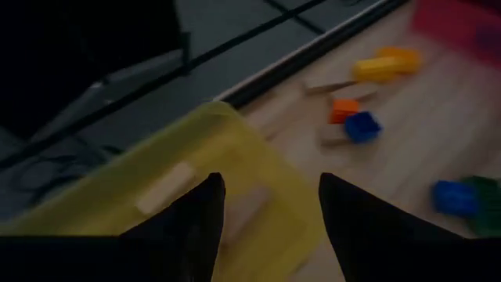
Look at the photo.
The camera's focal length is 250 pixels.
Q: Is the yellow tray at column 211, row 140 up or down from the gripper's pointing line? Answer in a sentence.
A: To aim directly at the yellow tray at column 211, row 140, the end effector must shift, in its own frame, down.
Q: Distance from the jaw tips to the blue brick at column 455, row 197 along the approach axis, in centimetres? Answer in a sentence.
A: The forward offset of the blue brick at column 455, row 197 from the gripper's fingertips along the approach axis is 14.6 cm.
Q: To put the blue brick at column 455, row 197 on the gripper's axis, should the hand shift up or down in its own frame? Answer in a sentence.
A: For pointing at the blue brick at column 455, row 197, the required vertical shift in gripper coordinates is down.
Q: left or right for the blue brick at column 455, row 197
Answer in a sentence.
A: The blue brick at column 455, row 197 is positioned to the gripper's right.
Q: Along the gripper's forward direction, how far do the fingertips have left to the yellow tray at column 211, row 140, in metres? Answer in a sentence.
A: Ignoring sideways offset, the yellow tray at column 211, row 140 is ahead of the fingertips along the gripper's axis by 0.212 m.
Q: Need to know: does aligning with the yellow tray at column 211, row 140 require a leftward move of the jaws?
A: Yes.
